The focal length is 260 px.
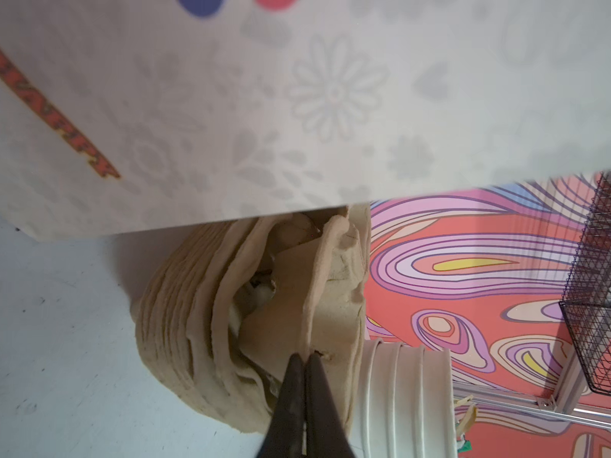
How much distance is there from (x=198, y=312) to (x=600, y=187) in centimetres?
57.8

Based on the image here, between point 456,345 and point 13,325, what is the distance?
32.72 inches

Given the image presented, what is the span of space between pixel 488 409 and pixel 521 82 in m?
0.978

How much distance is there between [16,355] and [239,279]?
0.106m

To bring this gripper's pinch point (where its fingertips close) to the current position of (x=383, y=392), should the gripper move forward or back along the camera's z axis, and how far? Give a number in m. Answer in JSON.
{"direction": "forward", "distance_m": 0.077}

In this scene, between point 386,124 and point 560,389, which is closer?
point 386,124

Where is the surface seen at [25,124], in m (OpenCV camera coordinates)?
(-0.073, -0.026, 0.065)

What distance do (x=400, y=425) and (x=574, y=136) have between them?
0.586 ft

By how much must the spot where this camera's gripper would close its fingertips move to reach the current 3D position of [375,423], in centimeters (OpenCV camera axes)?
(4.6, 6.9, 7.3)

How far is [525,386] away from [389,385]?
80.4 cm

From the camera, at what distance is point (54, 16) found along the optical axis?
0.045 m

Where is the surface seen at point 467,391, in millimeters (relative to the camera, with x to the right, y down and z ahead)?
(473, 444, 761)

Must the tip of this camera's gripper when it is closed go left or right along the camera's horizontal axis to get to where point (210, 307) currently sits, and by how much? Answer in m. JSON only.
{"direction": "left", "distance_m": 0.039}

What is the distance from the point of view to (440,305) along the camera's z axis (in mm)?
633

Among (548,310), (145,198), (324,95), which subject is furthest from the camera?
(548,310)

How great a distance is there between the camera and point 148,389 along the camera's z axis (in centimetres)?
16.7

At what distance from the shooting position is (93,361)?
14.1cm

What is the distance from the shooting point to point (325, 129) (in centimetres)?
4.4

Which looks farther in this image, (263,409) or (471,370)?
(471,370)

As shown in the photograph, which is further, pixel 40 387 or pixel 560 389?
pixel 560 389

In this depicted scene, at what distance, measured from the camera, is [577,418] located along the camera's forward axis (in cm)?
65.8

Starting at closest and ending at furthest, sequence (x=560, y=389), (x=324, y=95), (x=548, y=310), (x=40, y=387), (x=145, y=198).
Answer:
(x=324, y=95) < (x=145, y=198) < (x=40, y=387) < (x=548, y=310) < (x=560, y=389)

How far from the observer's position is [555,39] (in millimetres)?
33

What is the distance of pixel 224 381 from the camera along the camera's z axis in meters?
0.107

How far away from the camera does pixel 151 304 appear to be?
0.124m

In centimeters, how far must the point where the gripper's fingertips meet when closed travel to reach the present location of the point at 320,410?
2.8

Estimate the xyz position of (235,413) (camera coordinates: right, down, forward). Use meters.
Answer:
(-0.032, 0.079, 0.119)
